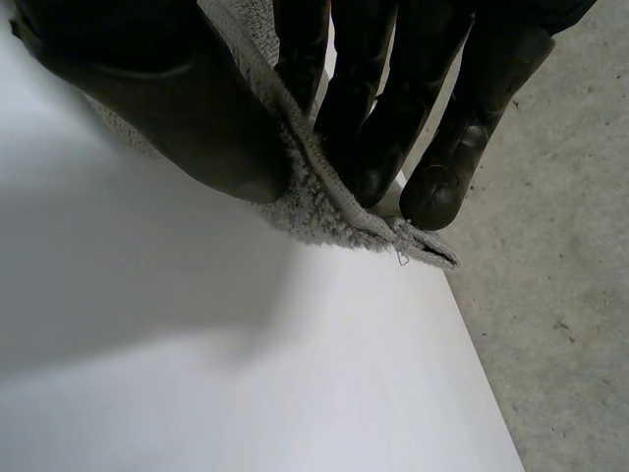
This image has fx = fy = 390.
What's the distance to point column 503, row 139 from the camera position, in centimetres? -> 49.9 centimetres
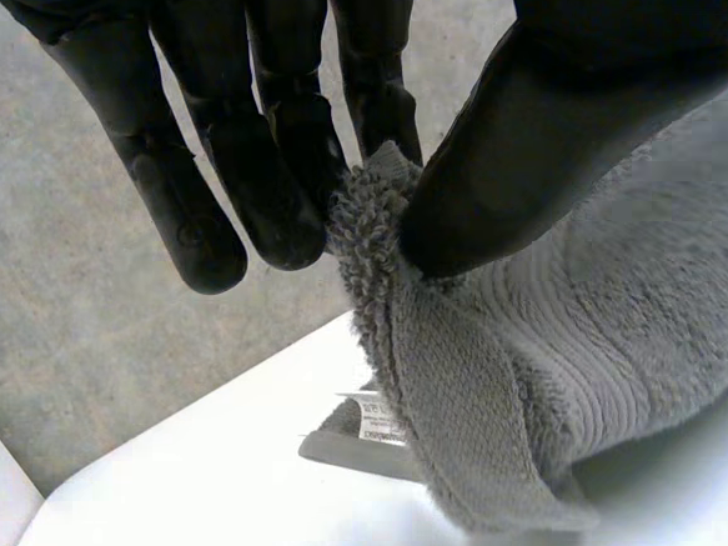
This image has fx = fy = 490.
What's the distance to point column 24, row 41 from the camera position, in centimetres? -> 53.1 centimetres
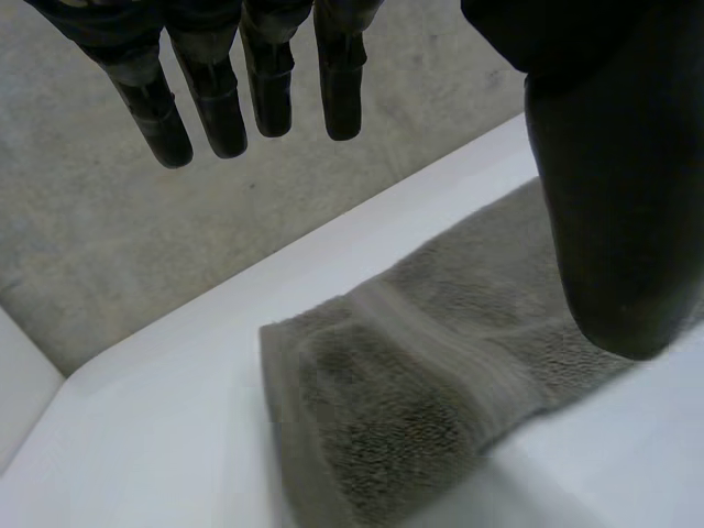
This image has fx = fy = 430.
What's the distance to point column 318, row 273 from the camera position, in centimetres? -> 48.2 centimetres
